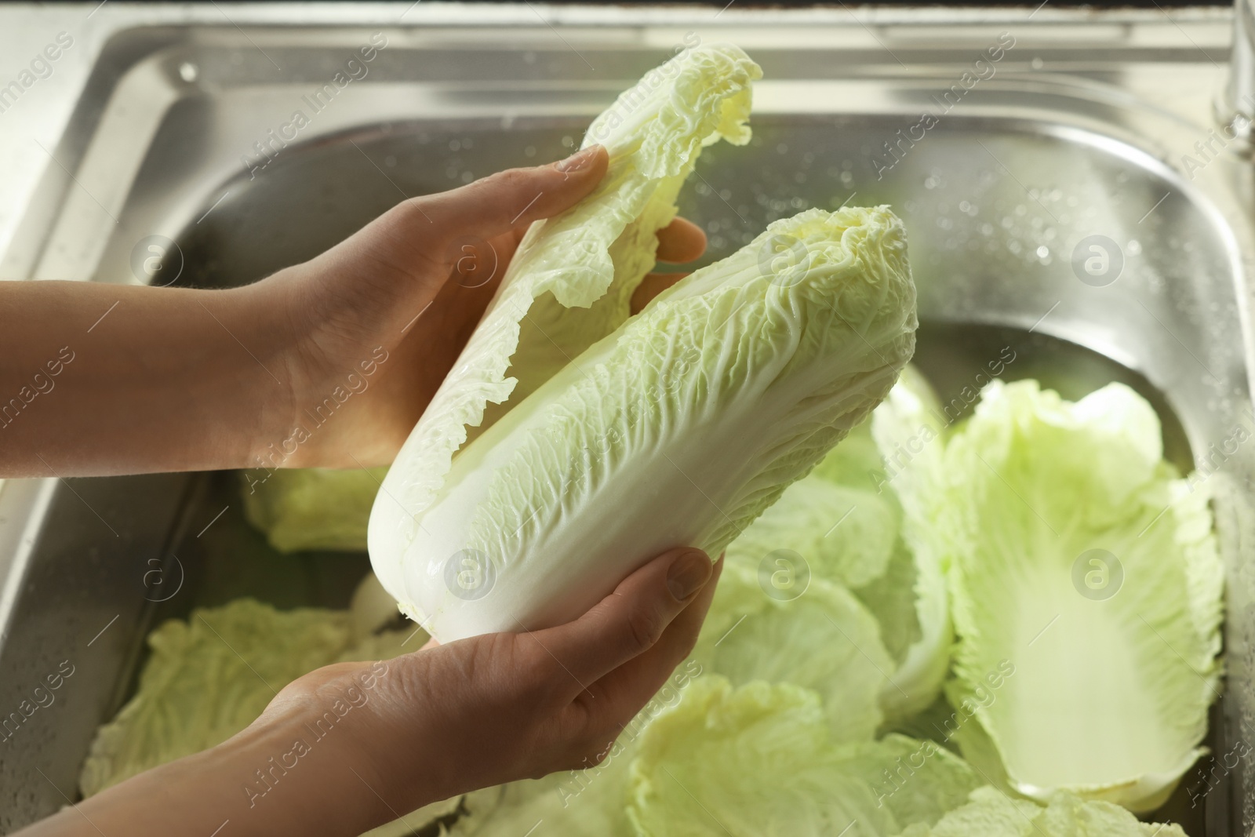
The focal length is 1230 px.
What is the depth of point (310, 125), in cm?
71.3
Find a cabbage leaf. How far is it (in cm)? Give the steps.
Position in the image: (1079, 595)
Edges: (1049, 391), (1110, 798)
Apparent size = sqrt((1110 - 1049)^2 + (798 - 391)^2) = 412 px
Real size ≈ 20.5 cm
Distance from the camera = focal length * real size / apparent size = 1230 * 20.5 / 412 = 61.2 cm
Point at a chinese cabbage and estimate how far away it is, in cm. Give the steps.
Position in the image: (664, 429)
Edges: (405, 610), (905, 260)
Apparent size = sqrt((905 - 405)^2 + (610 - 260)^2) = 610 px
Real size ≈ 22.7 cm
Distance from the camera = focal length * real size / apparent size = 1230 * 22.7 / 610 = 45.8 cm
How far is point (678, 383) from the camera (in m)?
0.448
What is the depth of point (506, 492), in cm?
46.2
